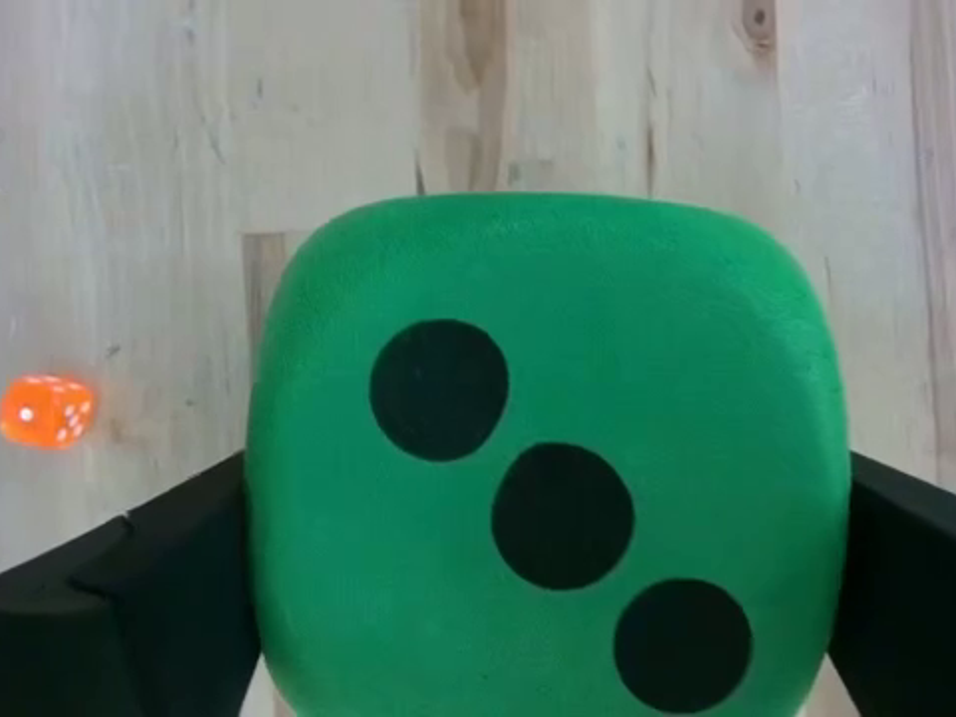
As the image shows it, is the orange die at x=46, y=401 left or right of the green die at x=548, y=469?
left

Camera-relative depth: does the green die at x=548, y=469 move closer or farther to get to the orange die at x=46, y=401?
farther

